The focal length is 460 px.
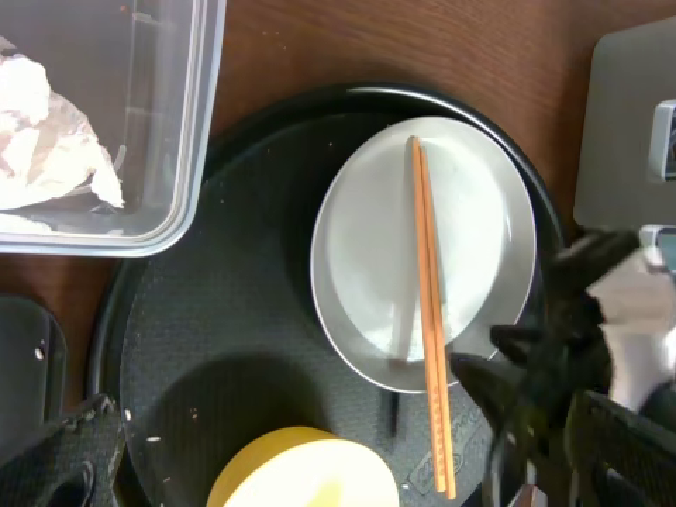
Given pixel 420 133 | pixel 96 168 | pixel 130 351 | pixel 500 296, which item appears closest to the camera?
pixel 96 168

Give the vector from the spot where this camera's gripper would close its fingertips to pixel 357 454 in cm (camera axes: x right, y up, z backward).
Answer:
(1.0, -8.4, -17.2)

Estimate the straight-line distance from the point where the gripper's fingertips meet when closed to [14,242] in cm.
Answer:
12.7

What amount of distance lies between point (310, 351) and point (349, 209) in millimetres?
98

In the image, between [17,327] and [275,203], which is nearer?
[17,327]

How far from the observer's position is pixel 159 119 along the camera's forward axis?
0.812 ft

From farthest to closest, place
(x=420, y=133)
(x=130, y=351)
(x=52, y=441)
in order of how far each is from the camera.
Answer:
(x=420, y=133), (x=130, y=351), (x=52, y=441)

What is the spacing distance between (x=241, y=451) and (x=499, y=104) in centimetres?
31.6

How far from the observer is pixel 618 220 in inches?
14.50

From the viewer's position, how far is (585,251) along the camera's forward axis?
20.7 centimetres

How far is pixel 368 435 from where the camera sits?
1.084ft

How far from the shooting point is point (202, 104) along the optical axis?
6.28 inches

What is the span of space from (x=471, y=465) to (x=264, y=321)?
22.5 cm

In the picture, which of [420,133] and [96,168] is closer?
[96,168]

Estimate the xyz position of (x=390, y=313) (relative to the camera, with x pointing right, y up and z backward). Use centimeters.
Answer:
(3.8, -4.3, -32.8)

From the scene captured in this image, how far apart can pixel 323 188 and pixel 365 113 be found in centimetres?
5.8

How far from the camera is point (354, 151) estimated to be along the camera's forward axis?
0.305 metres

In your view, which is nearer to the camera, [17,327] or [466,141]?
[17,327]

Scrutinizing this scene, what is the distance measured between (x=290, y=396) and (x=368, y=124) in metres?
0.188

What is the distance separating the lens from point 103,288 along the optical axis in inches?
9.79

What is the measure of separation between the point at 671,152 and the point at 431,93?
0.206m

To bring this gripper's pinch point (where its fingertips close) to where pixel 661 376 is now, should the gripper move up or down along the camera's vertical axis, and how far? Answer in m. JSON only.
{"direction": "down", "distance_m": 0.024}

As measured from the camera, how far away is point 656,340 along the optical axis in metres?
0.198

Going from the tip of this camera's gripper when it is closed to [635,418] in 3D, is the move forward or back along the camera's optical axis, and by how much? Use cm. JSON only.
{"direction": "back", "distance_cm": 1.8}

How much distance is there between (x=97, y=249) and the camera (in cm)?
15.3

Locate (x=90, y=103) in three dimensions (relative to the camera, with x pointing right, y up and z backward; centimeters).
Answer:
(-12.8, 7.8, -23.7)

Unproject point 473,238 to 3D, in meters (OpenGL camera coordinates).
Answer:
(0.105, 0.011, -0.352)
